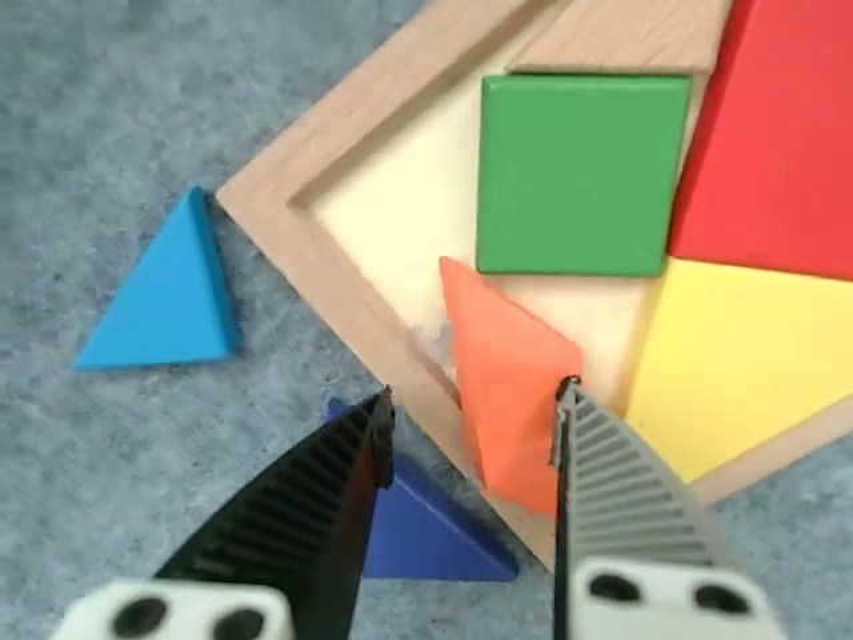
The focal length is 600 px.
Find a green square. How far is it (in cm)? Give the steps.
Pixel: (585, 172)
Opposite edges: (581, 275), (585, 75)
Apparent span = √((585 − 581)² + (275 − 75)²) = 200 px
True span ≈ 3.5 cm
Distance from the camera = focal length × true span / apparent span = 600 × 3.5 / 200 = 10.5 cm
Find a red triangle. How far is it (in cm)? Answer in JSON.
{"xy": [788, 134], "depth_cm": 10.4}
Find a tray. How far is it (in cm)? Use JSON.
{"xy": [361, 118], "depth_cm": 10.5}
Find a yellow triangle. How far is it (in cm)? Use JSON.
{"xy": [747, 362], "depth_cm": 12.2}
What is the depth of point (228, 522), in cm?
8.9
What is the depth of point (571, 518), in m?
0.088
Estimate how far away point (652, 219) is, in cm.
10.9
